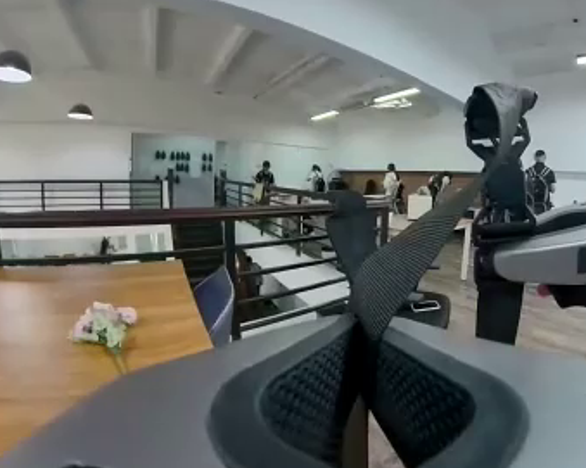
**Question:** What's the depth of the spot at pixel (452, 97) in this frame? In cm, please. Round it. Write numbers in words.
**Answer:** Two hundred twenty-seven centimetres

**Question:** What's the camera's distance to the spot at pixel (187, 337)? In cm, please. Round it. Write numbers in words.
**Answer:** Seventy-three centimetres

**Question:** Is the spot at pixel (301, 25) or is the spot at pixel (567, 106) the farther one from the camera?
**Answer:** The spot at pixel (567, 106)

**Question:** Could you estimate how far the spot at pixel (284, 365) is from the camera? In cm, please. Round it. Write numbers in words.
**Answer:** Eight centimetres

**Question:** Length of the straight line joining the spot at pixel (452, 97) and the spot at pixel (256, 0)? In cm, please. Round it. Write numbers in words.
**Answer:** Two hundred twenty-nine centimetres

